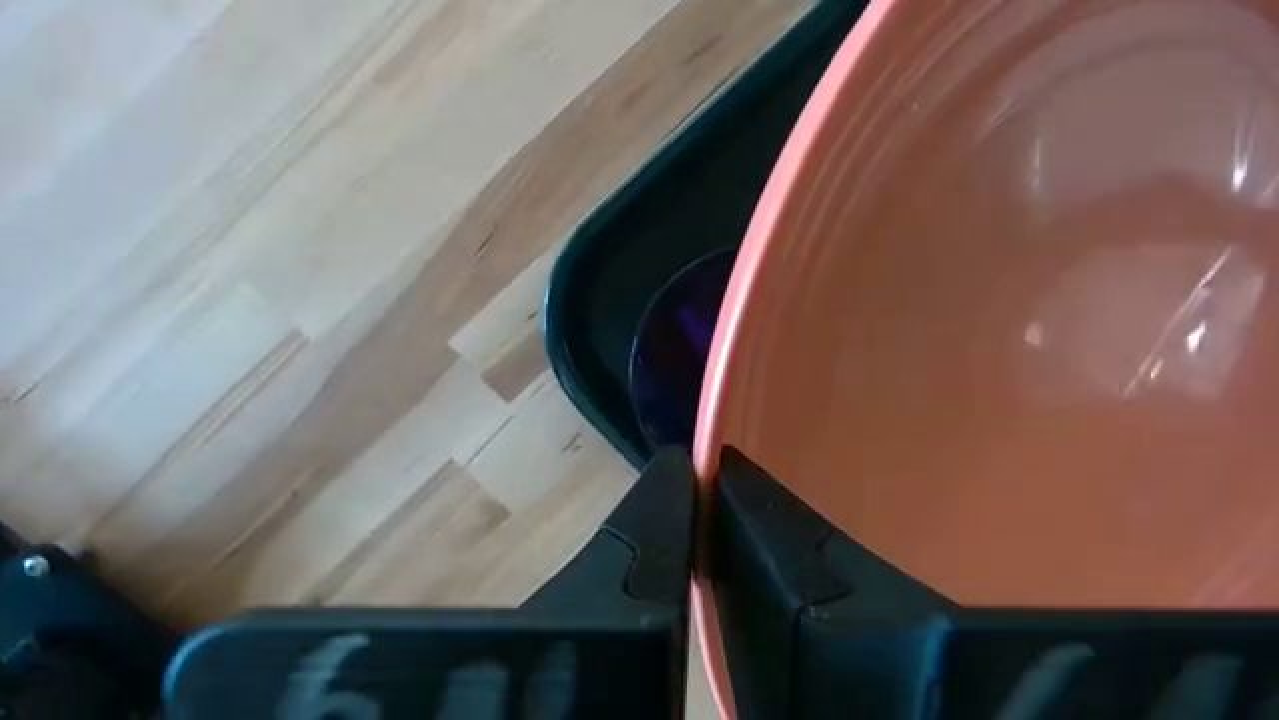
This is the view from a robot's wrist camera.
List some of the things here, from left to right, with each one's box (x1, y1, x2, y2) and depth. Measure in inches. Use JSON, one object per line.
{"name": "dark green tray", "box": [544, 0, 865, 466], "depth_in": 13.0}
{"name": "dark purple plate", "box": [628, 248, 735, 450], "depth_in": 13.3}

